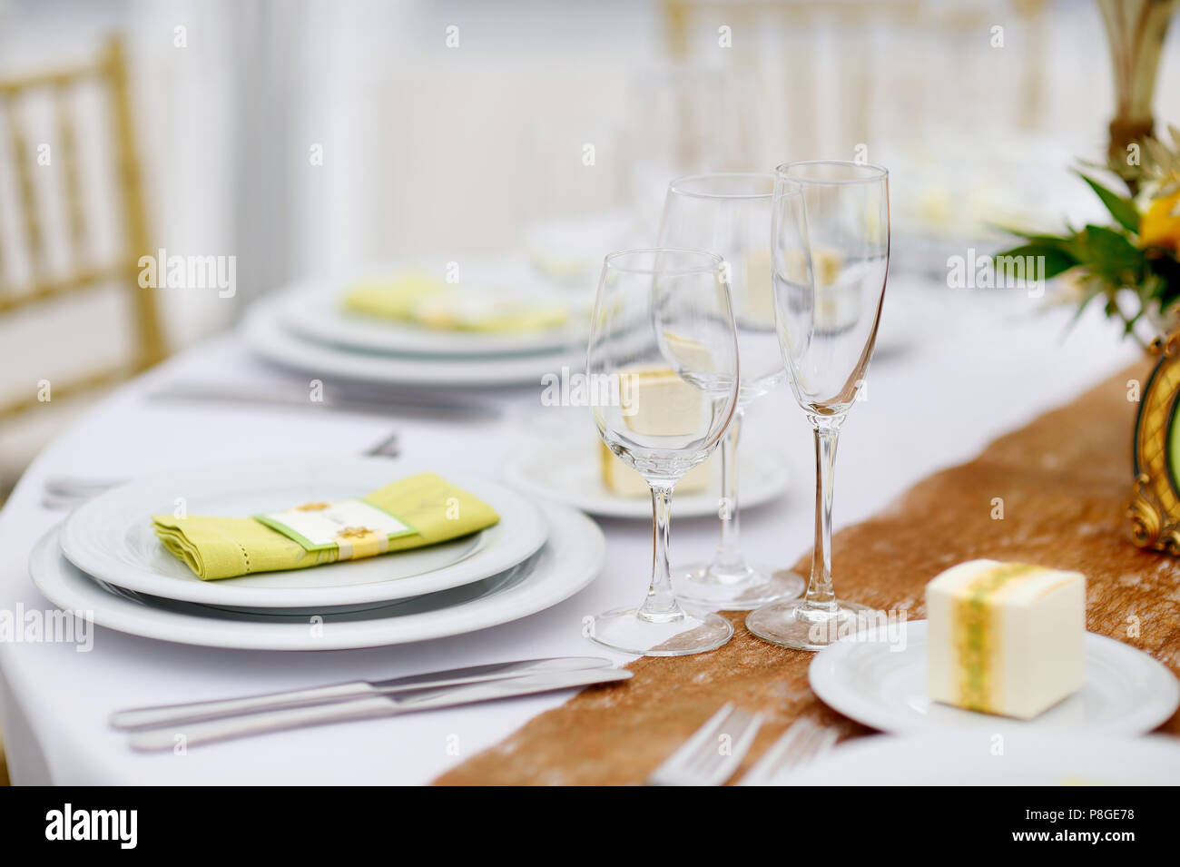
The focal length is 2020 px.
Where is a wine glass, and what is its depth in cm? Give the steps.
Location: (824, 349)
Edge pixels: (810, 646), (834, 162)
Apparent size = √((834 − 810)² + (646 − 162)²) = 485 px
Physical size ≈ 22.0 cm
Depth = focal length × physical size / apparent size = 2020 × 22.0 / 485 = 91.6 cm
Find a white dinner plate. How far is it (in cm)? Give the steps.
Location: (346, 627)
Edge pixels: (48, 599), (596, 576)
Apparent size = √((596 − 48)² + (599 − 576)²) = 548 px
Physical size ≈ 25.0 cm
Depth = focal length × physical size / apparent size = 2020 × 25.0 / 548 = 92.2 cm
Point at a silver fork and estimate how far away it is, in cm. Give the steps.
Location: (94, 487)
Edge pixels: (42, 495), (396, 445)
Apparent size = √((396 − 42)² + (495 − 445)²) = 358 px
Physical size ≈ 19.8 cm
Depth = focal length × physical size / apparent size = 2020 × 19.8 / 358 = 111.7 cm
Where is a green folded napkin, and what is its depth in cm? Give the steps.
Location: (284, 551)
Edge pixels: (164, 546), (490, 507)
Apparent size = √((490 − 164)² + (546 − 507)²) = 328 px
Physical size ≈ 15.8 cm
Depth = focal length × physical size / apparent size = 2020 × 15.8 / 328 = 97.3 cm
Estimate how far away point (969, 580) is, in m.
0.855
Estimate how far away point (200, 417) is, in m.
1.292
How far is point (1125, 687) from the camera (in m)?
0.862
